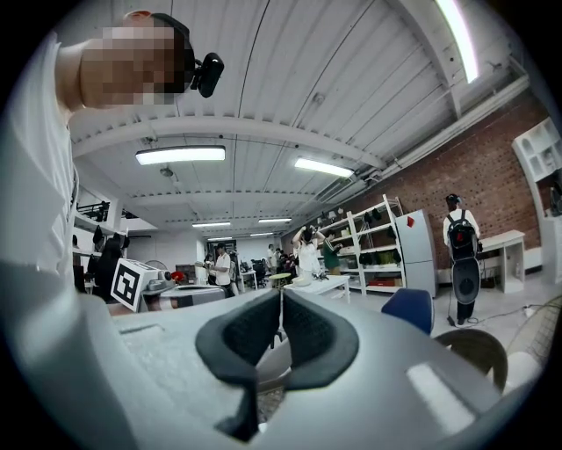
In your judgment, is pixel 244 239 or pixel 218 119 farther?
pixel 244 239

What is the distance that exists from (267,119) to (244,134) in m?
0.362

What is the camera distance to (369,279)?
2663mm

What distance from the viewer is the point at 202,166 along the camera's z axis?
193.9 cm

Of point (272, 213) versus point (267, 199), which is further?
point (272, 213)

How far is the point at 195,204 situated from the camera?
10.174 ft

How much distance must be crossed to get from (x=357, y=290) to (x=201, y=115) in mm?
4340

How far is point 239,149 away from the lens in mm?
1810

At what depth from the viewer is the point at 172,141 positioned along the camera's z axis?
4.287 ft

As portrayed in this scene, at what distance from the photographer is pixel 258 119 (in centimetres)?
136.0

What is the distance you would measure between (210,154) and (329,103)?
1.564 meters

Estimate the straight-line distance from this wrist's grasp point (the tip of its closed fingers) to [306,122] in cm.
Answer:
200.1

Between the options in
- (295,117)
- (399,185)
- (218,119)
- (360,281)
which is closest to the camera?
(218,119)

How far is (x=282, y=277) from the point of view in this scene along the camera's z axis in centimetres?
314.8

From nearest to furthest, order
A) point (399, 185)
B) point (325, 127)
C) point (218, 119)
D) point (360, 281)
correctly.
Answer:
point (218, 119) → point (325, 127) → point (399, 185) → point (360, 281)

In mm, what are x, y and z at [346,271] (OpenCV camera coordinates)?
(1541, 1211, 3011)

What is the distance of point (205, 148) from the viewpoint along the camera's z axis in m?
1.231

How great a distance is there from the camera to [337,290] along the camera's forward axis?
174.8 cm

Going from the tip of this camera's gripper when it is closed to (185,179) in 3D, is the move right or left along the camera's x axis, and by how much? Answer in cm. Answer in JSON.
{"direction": "left", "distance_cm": 189.1}

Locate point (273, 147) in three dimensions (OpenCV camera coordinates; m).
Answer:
(-0.174, -1.177, 1.886)

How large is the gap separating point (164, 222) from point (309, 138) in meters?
4.961

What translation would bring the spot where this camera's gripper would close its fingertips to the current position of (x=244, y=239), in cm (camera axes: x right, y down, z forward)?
(-167.2, 65.0, 524.9)

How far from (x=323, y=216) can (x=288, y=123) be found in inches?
115.46

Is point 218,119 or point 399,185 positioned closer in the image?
point 218,119

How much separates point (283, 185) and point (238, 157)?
1332 mm

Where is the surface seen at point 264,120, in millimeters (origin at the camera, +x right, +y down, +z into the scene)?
(-253, -1293, 1420)

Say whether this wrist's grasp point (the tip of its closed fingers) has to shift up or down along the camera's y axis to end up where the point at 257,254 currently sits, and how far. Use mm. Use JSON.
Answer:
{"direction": "down", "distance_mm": 1300}
